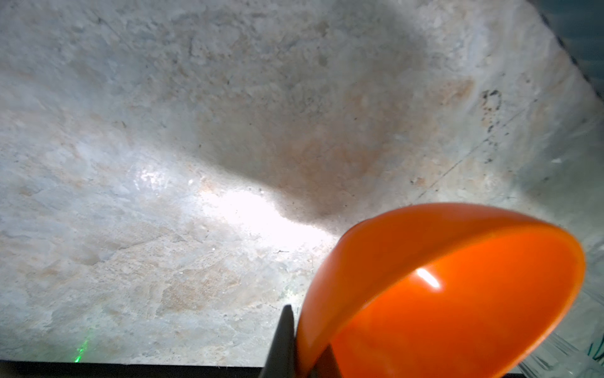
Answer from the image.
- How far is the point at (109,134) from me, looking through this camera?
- 10.6 centimeters
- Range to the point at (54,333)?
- 14.5 centimeters
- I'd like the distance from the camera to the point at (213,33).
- 9.9 centimeters
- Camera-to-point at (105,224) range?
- 12.3 centimeters
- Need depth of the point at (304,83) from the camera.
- 11.7 centimeters
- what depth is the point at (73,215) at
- 11.7 centimeters
